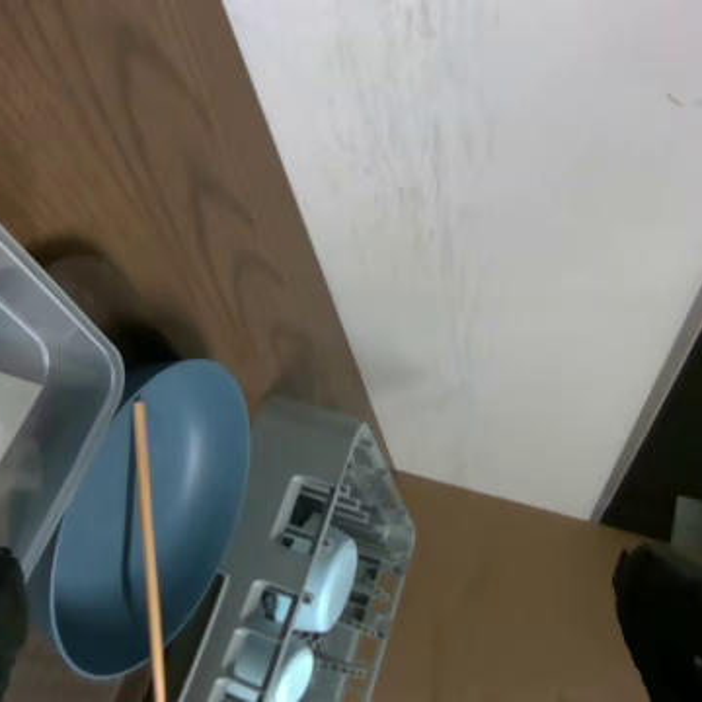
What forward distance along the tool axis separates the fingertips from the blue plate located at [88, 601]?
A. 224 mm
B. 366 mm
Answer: A.
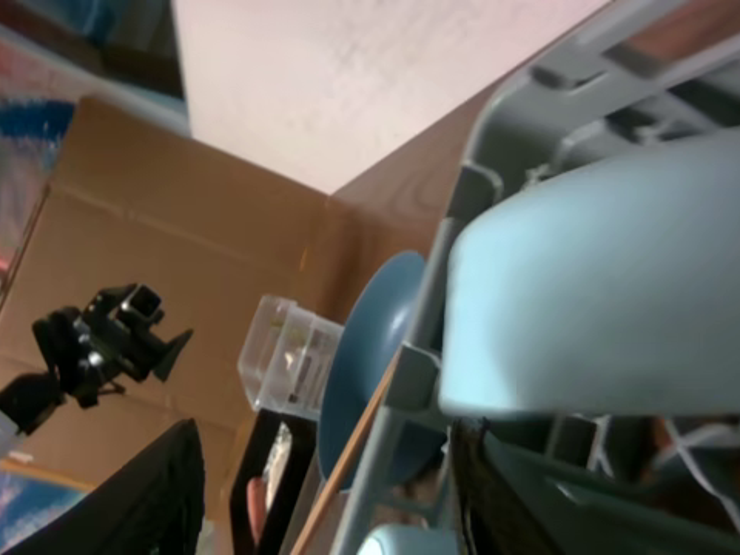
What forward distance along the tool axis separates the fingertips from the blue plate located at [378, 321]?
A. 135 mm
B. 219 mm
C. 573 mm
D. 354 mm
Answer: D.
